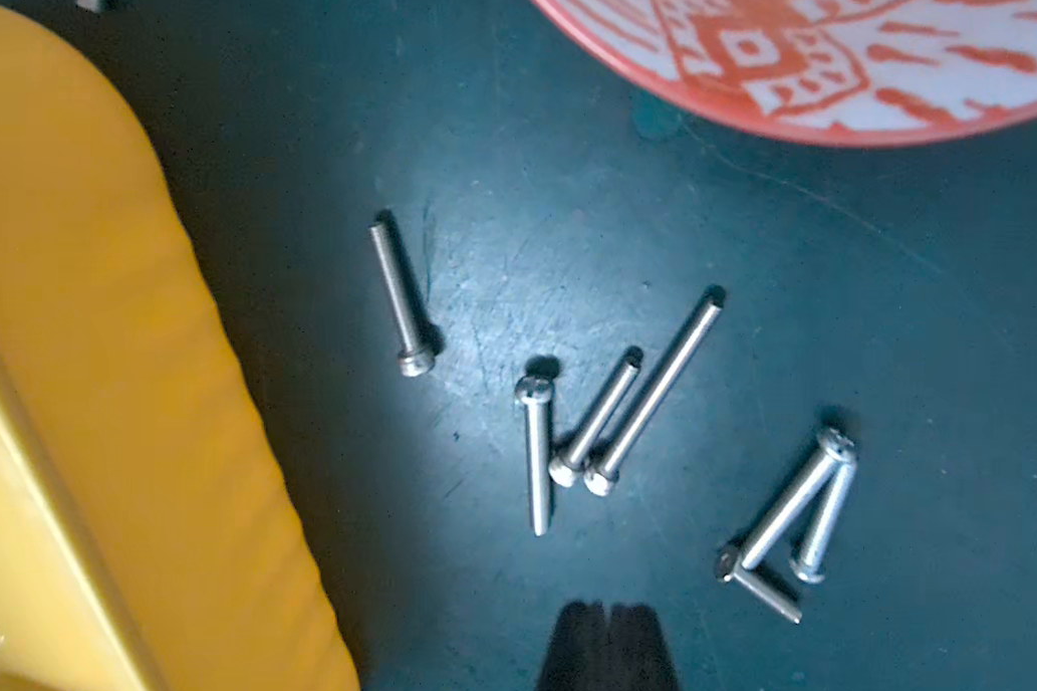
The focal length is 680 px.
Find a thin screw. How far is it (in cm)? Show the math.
Pixel: (602, 475)
Endpoints: (591, 491), (723, 292)
Apparent size = sqrt((723 - 591)^2 + (491 - 292)^2) = 239 px
True size: about 5.8 cm
Distance from the camera = focal length * true size / apparent size = 680 * 5.8 / 239 = 16.5 cm
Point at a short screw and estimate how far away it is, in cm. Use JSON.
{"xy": [535, 388], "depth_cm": 16.5}
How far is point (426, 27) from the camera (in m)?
0.144
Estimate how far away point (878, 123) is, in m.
0.085
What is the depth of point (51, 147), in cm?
12.7
